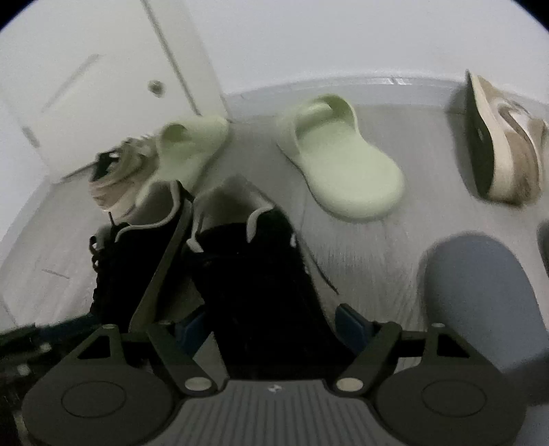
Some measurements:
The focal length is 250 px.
Operator: From this vantage point, how far off is the point at (325,187)? (Unit: mm)
Robot: 250 mm
Operator: What distance separates the point at (354,178) from the camera? (Unit: mm)
Robot: 240 mm
Operator: Checking: how far is the point at (377,193) from my camera right now? (Unit: mm)
Robot: 220 mm
Operator: Estimate the distance between the camera and the point at (369,187). (Unit: mm)
Robot: 227 mm
Operator: how far is the point at (474,135) from the point at (369,187) in real life
(Unit: mm)
Robot: 179 mm
